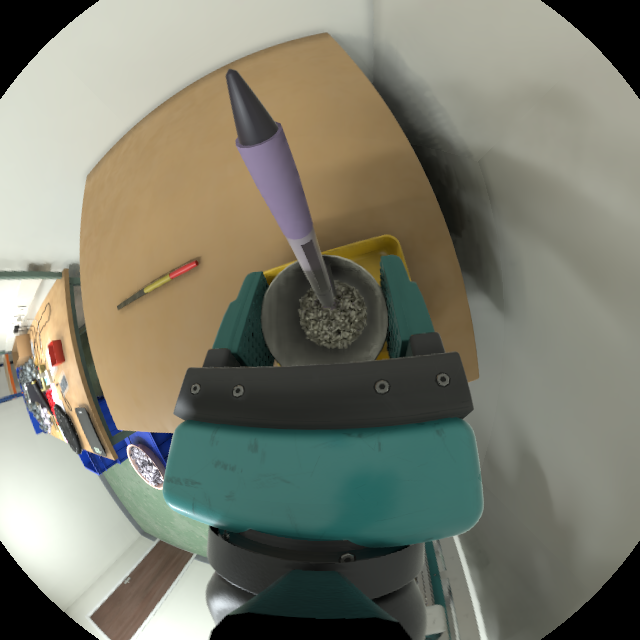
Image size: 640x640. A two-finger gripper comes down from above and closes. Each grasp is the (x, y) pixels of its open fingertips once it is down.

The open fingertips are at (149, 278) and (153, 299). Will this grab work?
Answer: Yes

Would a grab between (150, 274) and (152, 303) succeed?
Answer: Yes

